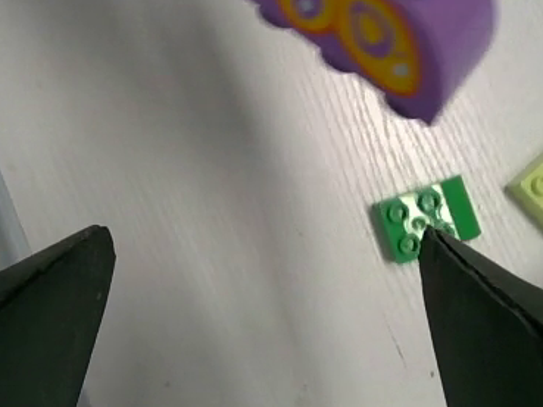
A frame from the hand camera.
Let me know the depth of the spot at pixel 162,347.
Answer:
Looks like 30.0 cm.
What depth does the camera see the spot at pixel 380,143 at?
Answer:
The depth is 29.6 cm.
Tell me the distance from the viewpoint to the spot at pixel 523,200.
Answer:
Estimated at 28.2 cm.
What is the distance between the camera and the spot at pixel 167,11?
Answer:
It's roughly 30.4 cm from the lens.
Not the pixel distance, the real one: how far is the spot at pixel 264,168 from the spot at pixel 162,347?
Answer:
It comes to 10.5 cm.
camera to the spot at pixel 264,168 distance pls
Answer:
Estimated at 29.9 cm.
Looking at this photo, what's the depth of the spot at pixel 315,304?
Answer:
Estimated at 29.6 cm.
Estimate the real-world distance between the spot at pixel 315,304 and the spot at pixel 167,11.
Answer:
I get 17.3 cm.
